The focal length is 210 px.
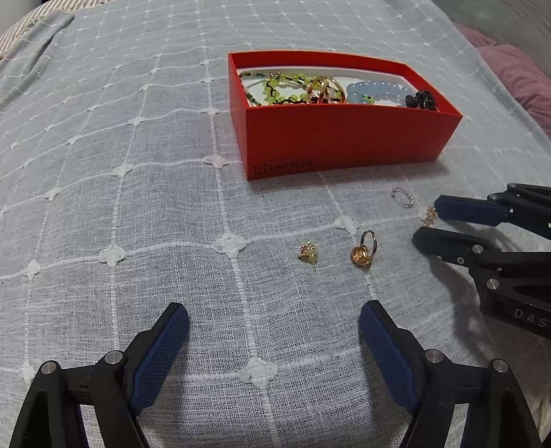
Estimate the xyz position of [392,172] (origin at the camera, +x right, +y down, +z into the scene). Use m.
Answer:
(0.094, -0.048, 0.183)

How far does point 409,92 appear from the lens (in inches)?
7.13

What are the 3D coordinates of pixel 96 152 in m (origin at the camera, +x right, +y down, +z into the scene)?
(-0.156, -0.069, 0.170)

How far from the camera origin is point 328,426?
8.8cm

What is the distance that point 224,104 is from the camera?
0.212 metres

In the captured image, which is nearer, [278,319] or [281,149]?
[278,319]

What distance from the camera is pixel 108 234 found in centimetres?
13.2

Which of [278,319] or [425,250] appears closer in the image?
[278,319]

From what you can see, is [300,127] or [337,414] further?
[300,127]

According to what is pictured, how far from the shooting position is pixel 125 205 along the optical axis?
5.67 inches

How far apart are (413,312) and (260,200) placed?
0.115 meters

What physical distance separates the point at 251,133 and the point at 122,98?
0.679 feet

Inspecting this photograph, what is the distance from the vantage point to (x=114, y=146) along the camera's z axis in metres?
0.174

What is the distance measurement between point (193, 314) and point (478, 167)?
30.4cm

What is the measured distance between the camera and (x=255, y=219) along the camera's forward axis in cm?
14.7

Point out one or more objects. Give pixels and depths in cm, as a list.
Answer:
- red box [344, 138]: 15.5 cm

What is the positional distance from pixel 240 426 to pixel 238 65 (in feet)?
0.776

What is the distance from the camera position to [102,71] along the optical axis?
27.7 cm
